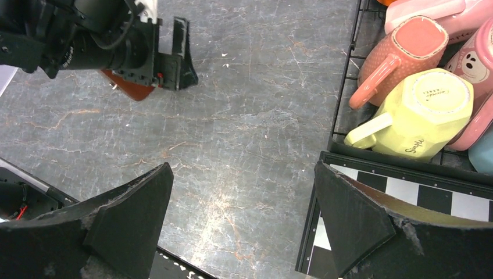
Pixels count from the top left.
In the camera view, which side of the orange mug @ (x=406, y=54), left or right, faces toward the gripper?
Left

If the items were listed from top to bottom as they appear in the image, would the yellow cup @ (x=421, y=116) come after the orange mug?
Yes

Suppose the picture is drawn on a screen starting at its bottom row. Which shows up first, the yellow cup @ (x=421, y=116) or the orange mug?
The yellow cup

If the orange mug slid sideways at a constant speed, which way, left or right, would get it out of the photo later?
Left

